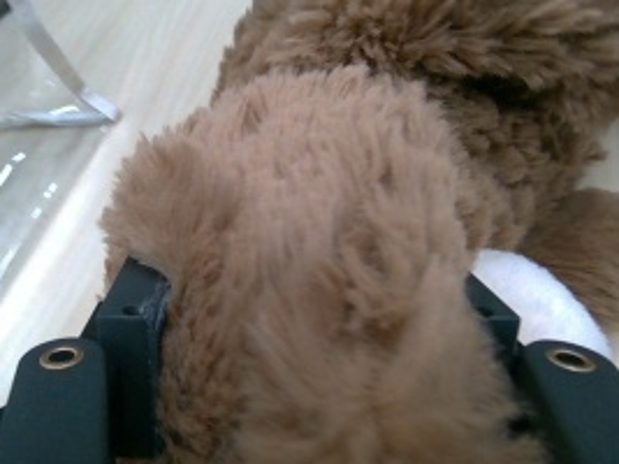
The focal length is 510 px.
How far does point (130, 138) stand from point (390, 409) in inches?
11.19

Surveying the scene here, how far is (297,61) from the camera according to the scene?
0.152 meters

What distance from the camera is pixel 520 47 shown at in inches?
4.83

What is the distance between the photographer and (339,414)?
0.226ft

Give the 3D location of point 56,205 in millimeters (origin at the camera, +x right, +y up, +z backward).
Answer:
(-153, 16, -287)

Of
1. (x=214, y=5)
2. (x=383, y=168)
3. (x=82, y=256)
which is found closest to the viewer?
(x=383, y=168)

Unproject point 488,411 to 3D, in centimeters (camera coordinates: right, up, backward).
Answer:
(2.3, -2.4, -7.0)

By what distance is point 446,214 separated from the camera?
0.291ft

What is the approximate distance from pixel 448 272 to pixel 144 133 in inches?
10.55

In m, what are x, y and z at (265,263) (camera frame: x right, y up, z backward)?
(-0.007, -0.005, -0.081)

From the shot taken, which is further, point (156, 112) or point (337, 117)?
point (156, 112)

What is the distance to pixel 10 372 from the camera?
0.725 ft

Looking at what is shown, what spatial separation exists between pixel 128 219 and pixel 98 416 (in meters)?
0.045

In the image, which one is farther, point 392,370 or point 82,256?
point 82,256

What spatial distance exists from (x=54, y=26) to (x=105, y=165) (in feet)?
0.791

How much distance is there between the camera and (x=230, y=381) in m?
0.075

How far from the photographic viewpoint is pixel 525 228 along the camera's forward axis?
0.479ft

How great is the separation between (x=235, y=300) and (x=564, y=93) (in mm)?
99

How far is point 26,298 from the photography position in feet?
0.810

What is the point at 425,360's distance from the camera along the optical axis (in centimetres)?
7.2

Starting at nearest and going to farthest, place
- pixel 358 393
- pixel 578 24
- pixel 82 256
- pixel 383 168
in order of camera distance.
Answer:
1. pixel 358 393
2. pixel 383 168
3. pixel 578 24
4. pixel 82 256

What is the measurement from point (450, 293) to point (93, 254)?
222mm
